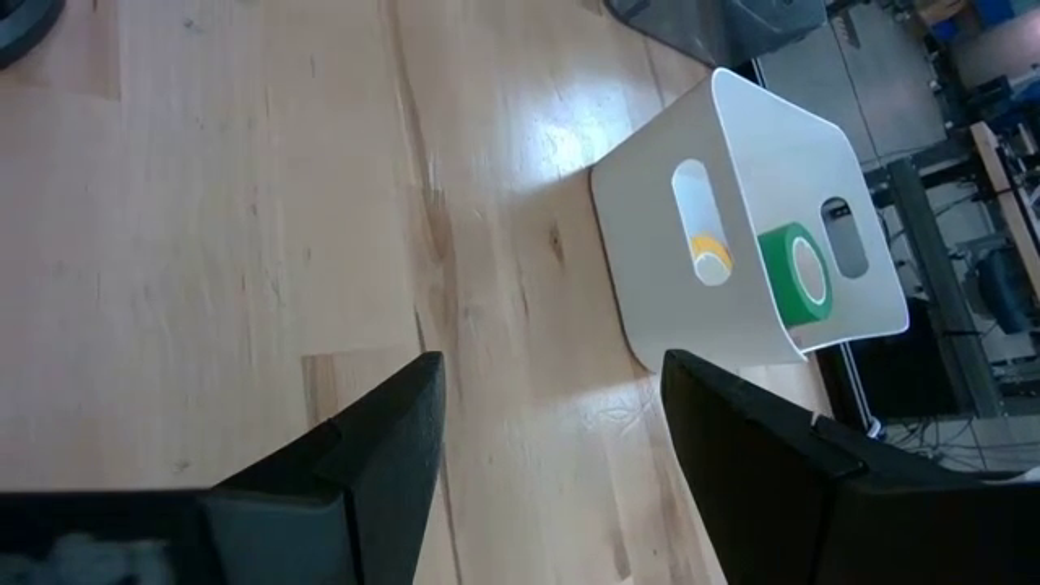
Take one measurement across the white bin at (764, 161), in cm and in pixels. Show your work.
Real size: about 12.7 cm
Opposite edges: (697, 86), (779, 363)
Apparent size = sqrt((779 - 697)^2 + (363 - 86)^2) = 289 px
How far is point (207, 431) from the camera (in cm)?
14.7
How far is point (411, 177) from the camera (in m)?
0.216
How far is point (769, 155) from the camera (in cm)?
35.8
